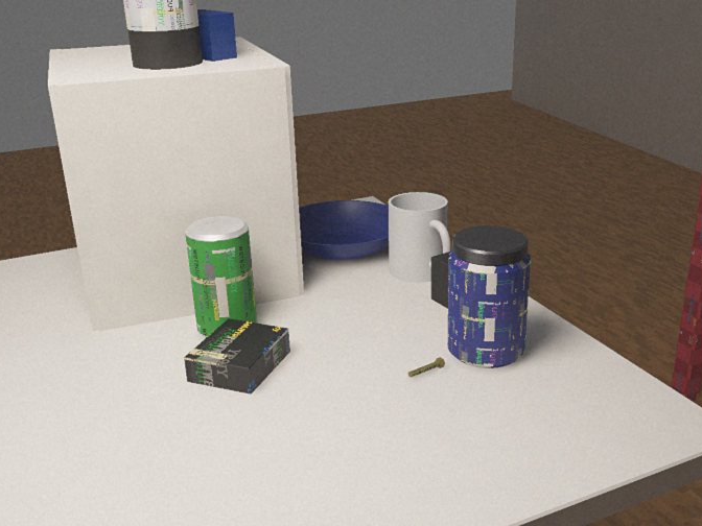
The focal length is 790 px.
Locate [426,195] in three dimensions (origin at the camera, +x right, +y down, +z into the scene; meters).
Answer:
(0.096, -0.086, 1.005)

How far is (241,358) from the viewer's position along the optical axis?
0.764 meters

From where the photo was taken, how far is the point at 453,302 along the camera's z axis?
777 mm

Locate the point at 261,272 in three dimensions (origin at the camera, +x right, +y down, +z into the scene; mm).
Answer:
(-104, 12, 927)

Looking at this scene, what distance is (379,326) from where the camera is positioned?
87.8 centimetres

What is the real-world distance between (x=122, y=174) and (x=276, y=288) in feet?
0.725

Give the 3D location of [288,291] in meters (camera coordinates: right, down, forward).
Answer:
(-0.074, 0.034, 0.947)

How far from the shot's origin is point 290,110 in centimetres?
87.0

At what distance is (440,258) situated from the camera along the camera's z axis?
2.975 ft

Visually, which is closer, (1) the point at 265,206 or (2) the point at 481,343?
(2) the point at 481,343

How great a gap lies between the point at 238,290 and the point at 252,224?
0.095m

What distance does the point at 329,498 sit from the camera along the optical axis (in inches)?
24.31

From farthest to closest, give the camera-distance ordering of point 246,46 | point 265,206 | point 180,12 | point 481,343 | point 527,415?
point 246,46, point 265,206, point 180,12, point 481,343, point 527,415

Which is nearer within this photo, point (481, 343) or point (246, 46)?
point (481, 343)

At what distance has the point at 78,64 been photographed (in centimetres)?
90.2

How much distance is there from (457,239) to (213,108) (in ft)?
0.964

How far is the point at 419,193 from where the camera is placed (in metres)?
1.007

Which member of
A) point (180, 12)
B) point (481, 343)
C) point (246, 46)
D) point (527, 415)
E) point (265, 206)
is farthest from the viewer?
point (246, 46)

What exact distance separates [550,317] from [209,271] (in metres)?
0.378

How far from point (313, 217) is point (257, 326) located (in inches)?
13.55

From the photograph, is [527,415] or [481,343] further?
[481,343]

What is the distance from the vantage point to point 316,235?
3.680 feet

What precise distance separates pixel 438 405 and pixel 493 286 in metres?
0.123
